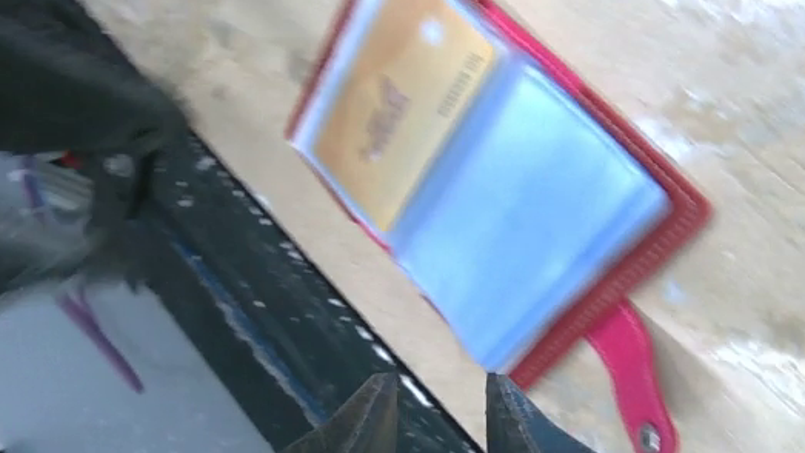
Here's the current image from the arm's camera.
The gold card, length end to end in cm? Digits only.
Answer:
8
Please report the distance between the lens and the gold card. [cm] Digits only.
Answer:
22
